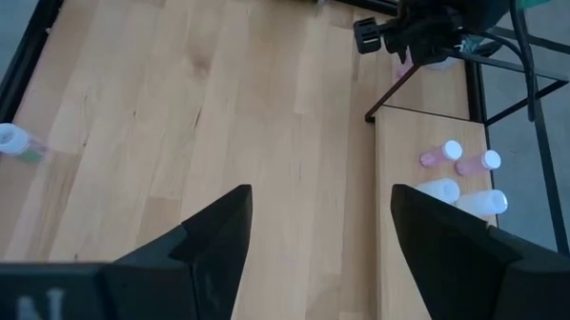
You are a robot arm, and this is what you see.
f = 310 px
Moving straight along its axis, the tool tip reaches the level of the pink bottle located at 446,152 after 29 centimeters.
The left/right gap between the gripper fingers and the pink bottle located at 446,152 measures 21 centimeters to the right.
